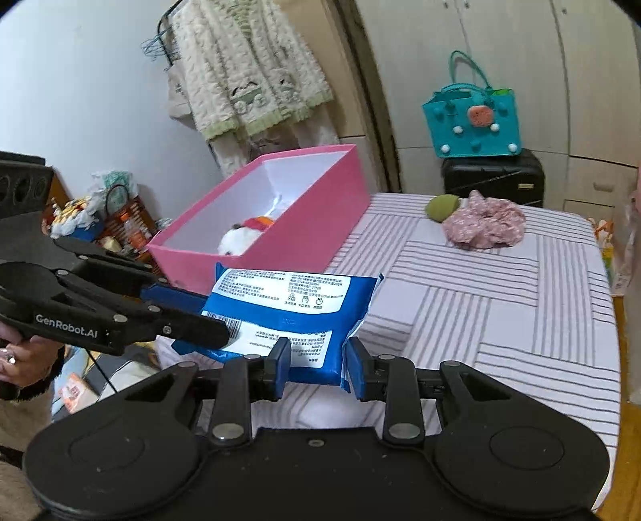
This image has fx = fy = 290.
Q: What's the camera's distance to the box @ (305, 237)? Answer in mm. No need to be exact.
A: 340
Q: Guess how far the cream cardigan @ (248, 68) is from the lens. Answer in mm. No need to be exact.
A: 830
Q: Point (510, 293) — depth? Answer in mm. No need to be exact.
A: 267
Q: What's the range from the camera to point (375, 374)? Answer in mm. No need to be exact.
A: 99
Q: Estimate, in the real 3D scene, the distance from the box @ (305, 237) to the cream cardigan @ (248, 68). Answer in mm. No need to be exact.
A: 864
Q: Report the depth value at point (290, 386). Answer in mm. No need to be exact.
A: 270
Q: how about point (495, 65), is it farther than 400 millimetres from the camera
A: yes
